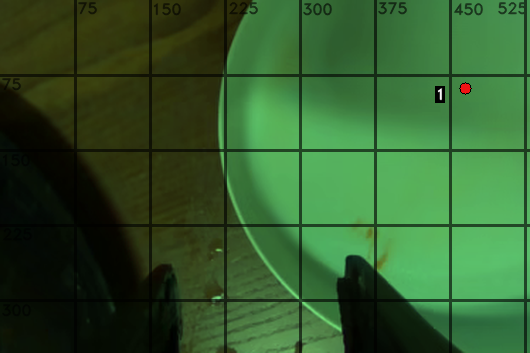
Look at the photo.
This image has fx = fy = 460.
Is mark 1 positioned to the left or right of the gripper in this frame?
For mark 1, it's right.

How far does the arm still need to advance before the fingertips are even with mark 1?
116 millimetres more.

